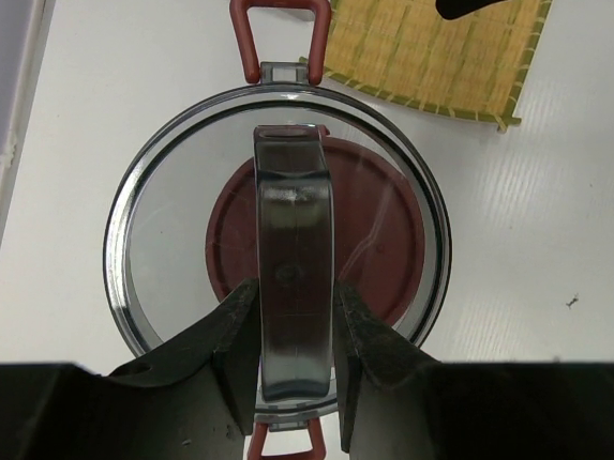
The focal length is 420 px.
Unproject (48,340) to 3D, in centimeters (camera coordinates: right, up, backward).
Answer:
(-29.4, -12.6, -47.6)

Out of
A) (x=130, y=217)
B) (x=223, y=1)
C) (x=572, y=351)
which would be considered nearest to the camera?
(x=130, y=217)

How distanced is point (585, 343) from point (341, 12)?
16.21 inches

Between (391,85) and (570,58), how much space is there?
0.579ft

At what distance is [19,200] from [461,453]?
57.6cm

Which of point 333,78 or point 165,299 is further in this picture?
point 333,78

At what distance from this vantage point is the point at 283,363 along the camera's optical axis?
5.44 inches

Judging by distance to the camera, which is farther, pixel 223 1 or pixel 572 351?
pixel 223 1

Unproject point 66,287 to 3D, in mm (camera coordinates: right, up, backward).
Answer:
(-272, -65, -476)

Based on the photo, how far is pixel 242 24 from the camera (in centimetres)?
16.0

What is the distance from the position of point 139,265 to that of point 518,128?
0.387 metres

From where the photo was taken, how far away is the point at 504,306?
0.407m

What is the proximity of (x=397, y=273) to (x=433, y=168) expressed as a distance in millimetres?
273

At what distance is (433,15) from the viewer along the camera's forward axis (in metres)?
0.427

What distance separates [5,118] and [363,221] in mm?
508

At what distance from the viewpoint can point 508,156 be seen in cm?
41.4

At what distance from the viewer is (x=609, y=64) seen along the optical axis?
403mm

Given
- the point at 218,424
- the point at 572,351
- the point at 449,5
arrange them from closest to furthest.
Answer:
the point at 218,424
the point at 449,5
the point at 572,351

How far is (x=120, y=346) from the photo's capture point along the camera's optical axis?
0.464m

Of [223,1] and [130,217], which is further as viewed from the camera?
[223,1]

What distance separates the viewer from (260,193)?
0.420ft

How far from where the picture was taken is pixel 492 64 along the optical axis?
1.351ft

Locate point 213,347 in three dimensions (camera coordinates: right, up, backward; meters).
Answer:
(-0.019, -0.024, -0.085)
